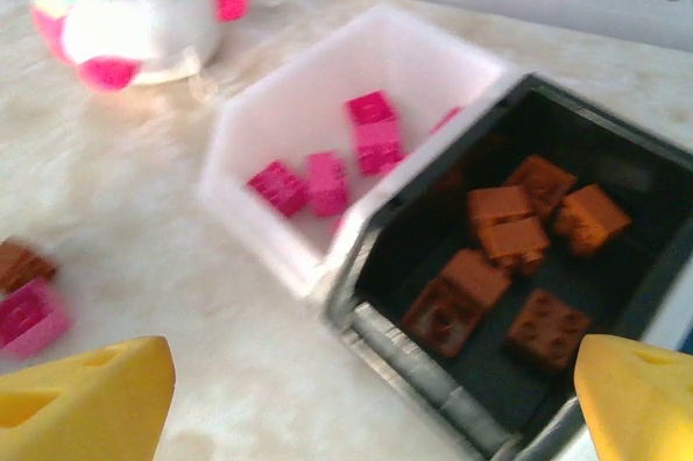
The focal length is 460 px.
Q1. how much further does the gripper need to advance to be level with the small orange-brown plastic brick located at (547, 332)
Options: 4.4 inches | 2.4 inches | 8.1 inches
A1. 4.4 inches

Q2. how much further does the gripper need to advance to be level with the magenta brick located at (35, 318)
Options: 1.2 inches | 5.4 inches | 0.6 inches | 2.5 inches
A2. 5.4 inches

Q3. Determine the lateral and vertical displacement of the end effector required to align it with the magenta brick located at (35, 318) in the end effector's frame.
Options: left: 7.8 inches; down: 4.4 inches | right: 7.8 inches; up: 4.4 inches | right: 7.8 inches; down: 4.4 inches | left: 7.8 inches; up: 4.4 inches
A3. left: 7.8 inches; down: 4.4 inches

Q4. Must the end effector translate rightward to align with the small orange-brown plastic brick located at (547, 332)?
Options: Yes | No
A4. Yes

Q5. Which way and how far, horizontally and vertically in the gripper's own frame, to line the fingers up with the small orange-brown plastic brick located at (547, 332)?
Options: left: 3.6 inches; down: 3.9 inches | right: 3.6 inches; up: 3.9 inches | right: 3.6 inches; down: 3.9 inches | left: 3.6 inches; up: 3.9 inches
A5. right: 3.6 inches; down: 3.9 inches

